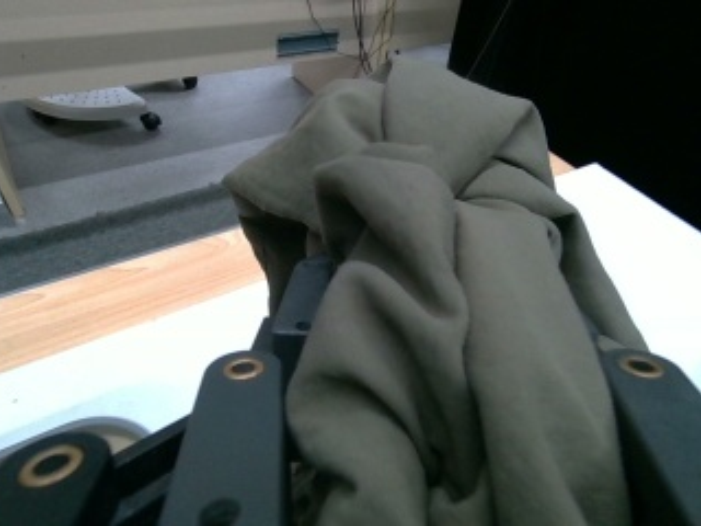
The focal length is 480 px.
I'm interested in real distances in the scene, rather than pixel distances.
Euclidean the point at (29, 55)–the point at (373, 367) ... 1.397 m.
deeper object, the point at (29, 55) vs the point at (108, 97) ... The point at (108, 97).
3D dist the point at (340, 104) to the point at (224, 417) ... 0.067 m.
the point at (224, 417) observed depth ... 0.065 m.
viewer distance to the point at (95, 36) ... 1.178 m.
